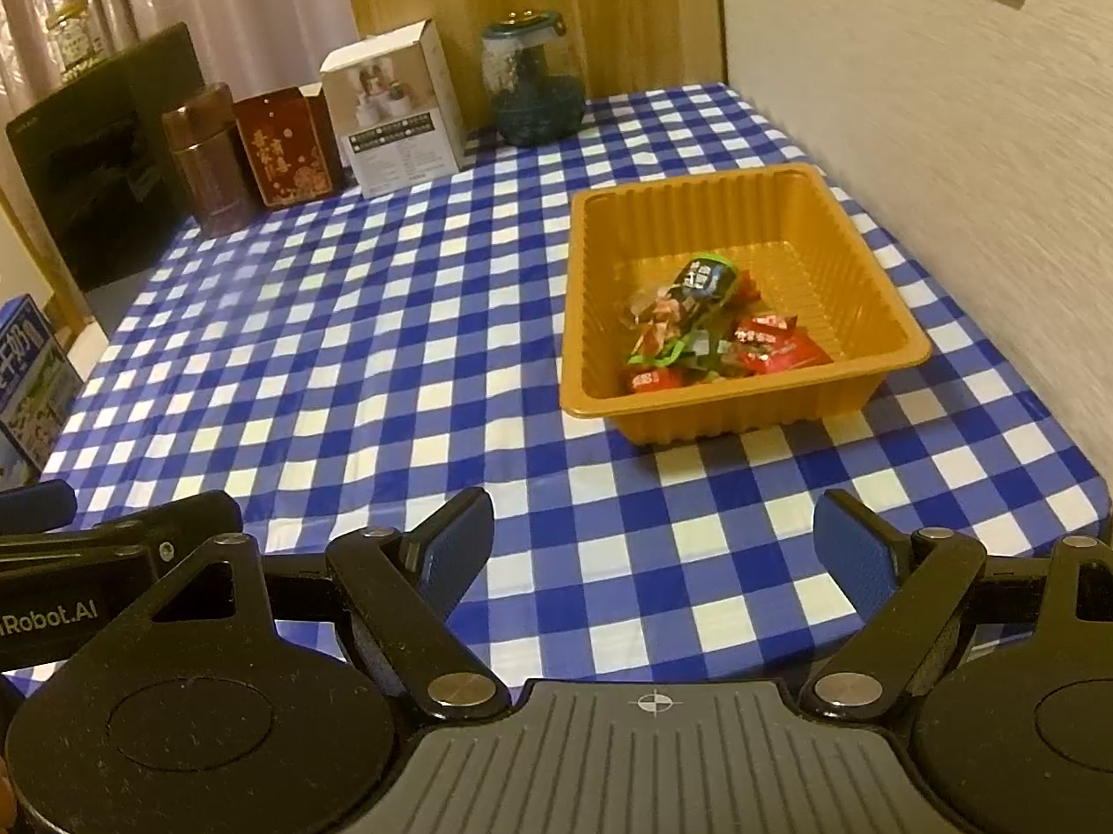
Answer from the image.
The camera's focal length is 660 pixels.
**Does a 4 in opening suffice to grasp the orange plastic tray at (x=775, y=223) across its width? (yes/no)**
No.

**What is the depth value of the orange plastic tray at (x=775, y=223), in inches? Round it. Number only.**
22

